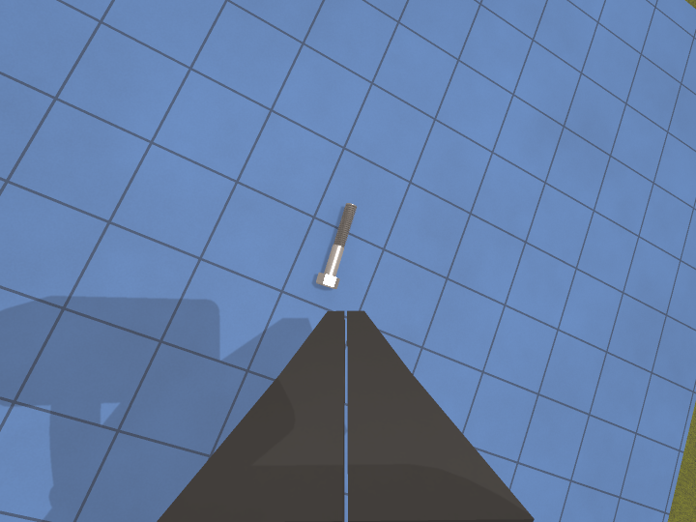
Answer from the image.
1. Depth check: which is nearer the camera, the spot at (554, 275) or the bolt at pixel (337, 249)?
bolt at pixel (337, 249)
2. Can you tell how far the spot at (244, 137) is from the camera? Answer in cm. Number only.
14.8
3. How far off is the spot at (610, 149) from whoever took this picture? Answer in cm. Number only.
20.1
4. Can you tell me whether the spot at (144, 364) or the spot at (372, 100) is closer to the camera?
spot at (144, 364)
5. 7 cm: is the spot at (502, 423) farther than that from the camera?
Yes.
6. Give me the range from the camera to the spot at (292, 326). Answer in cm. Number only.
15.0
